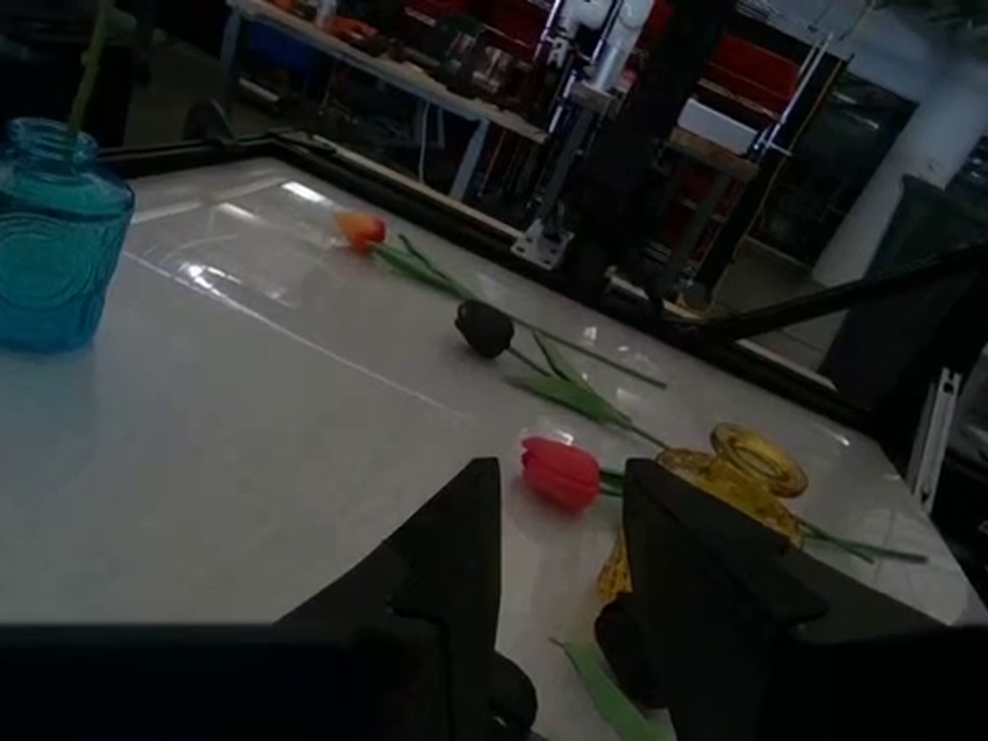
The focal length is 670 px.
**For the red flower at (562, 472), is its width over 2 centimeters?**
Yes.

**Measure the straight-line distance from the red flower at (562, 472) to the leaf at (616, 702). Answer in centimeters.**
13.0

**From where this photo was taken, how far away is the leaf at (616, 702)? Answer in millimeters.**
265

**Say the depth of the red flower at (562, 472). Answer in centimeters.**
36.9

